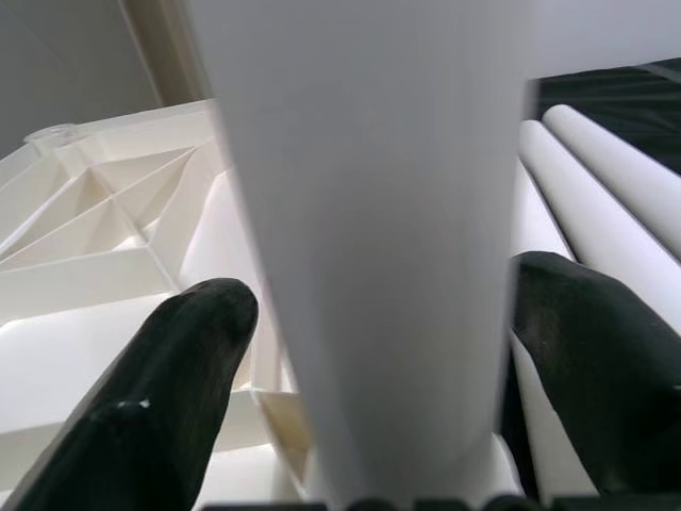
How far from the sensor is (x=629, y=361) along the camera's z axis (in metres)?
0.062

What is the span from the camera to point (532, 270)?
85 millimetres

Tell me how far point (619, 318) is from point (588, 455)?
0.89 inches

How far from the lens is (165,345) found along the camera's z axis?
2.69 inches

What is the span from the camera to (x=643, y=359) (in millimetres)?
60

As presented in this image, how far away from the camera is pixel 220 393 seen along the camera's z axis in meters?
0.079

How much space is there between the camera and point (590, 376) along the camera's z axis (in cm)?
6.8

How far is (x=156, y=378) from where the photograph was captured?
0.062m

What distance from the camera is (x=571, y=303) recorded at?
0.074 m

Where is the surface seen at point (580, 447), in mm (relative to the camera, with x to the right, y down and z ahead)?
(40, 33, 71)

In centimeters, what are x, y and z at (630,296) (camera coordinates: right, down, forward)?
(4.9, 0.8, 7.2)

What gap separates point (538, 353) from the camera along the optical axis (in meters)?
0.082

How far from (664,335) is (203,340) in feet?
0.236

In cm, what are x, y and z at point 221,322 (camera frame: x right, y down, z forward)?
(-2.3, 1.4, 8.2)

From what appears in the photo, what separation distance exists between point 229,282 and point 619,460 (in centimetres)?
7.8
